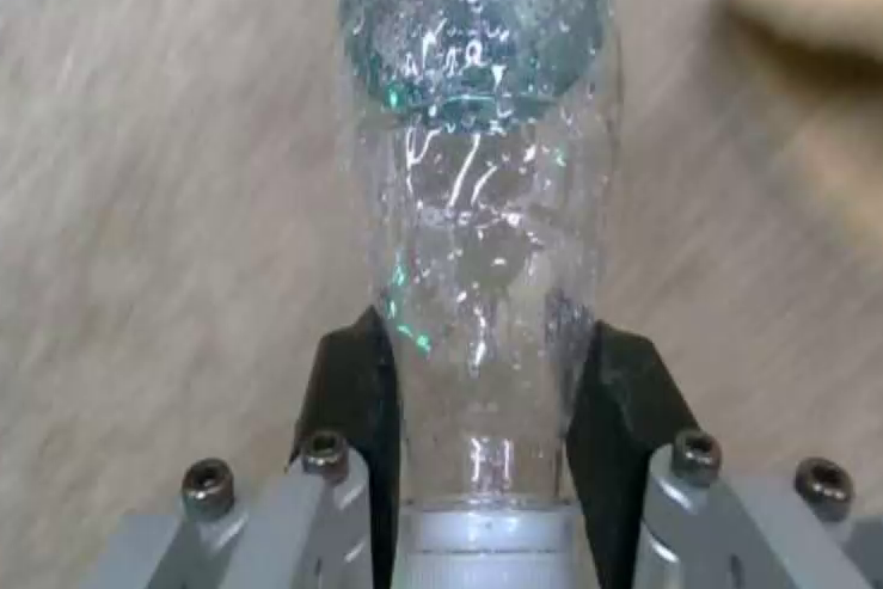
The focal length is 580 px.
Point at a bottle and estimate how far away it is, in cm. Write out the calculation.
Pixel: (496, 364)
Endpoints: (375, 290), (597, 283)
Apparent size = sqrt((597 - 375)**2 + (290 - 283)**2) = 222 px
True size ~ 4.1 cm
Distance from the camera = focal length * true size / apparent size = 580 * 4.1 / 222 = 10.7 cm
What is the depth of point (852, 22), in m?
0.144
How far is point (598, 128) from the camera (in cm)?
10.5
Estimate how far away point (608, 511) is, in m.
0.098
